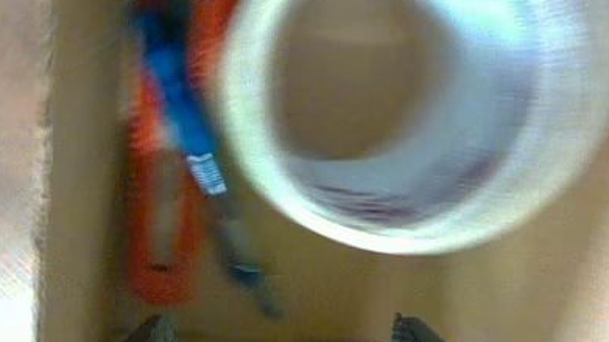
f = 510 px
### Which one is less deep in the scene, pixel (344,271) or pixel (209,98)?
pixel (209,98)

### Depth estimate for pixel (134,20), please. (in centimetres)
17.7 cm

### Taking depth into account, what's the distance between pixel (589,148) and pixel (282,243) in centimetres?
14.5 cm

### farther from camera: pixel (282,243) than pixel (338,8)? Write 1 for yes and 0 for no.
1

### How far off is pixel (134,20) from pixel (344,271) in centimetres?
13.9 cm

